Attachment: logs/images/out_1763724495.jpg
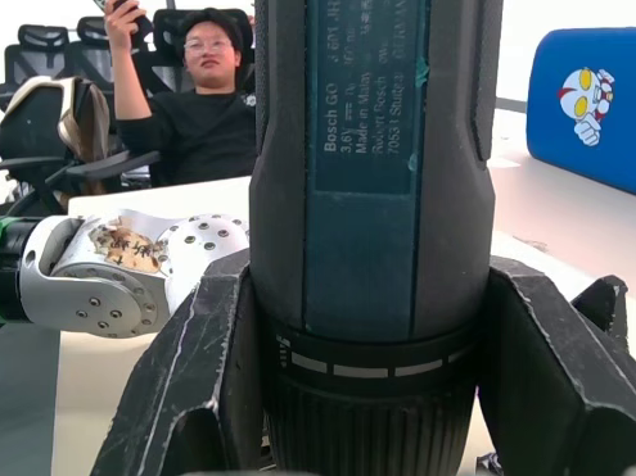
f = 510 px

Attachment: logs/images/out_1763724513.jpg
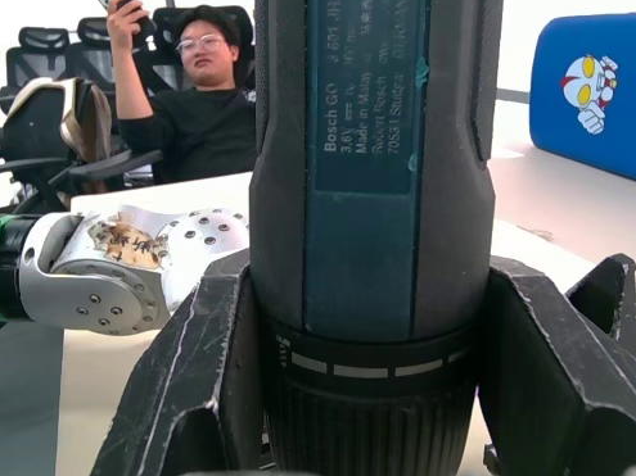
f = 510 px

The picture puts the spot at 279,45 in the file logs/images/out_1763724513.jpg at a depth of 6.4 cm.
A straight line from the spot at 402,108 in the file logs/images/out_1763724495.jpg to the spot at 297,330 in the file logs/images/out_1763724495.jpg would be 3.4 cm long.
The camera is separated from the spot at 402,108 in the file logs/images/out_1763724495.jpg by 6.1 cm.
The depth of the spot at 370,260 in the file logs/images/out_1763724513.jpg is 6.6 cm.
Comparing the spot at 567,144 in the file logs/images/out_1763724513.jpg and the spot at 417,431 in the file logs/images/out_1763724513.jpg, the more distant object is the spot at 567,144 in the file logs/images/out_1763724513.jpg.
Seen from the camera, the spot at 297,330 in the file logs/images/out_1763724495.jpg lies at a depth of 7.3 cm.
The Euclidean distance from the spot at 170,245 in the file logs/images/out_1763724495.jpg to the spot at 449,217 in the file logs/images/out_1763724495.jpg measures 20.6 cm.
